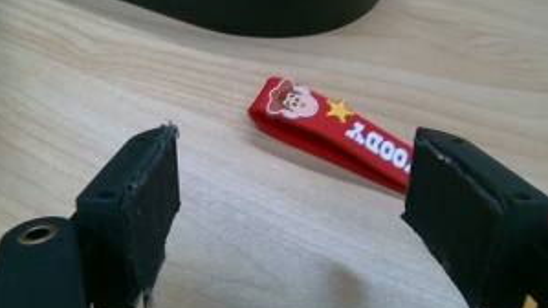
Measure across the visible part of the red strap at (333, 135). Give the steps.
True size ≈ 2.0 cm
Opposite edges: (323, 159), (346, 107)
Size in pixels = sqrt((346 - 323)^2 + (159 - 107)^2) = 57 px
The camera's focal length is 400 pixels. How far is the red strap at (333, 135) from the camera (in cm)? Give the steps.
Depth = focal length * true size / size in pixels = 400 * 2.0 / 57 = 14.0 cm
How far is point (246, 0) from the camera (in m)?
0.166
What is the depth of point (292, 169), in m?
0.141
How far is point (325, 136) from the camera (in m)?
0.136
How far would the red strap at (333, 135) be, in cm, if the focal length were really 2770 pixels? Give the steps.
Depth = focal length * true size / size in pixels = 2770 * 2.0 / 57 = 97.2 cm
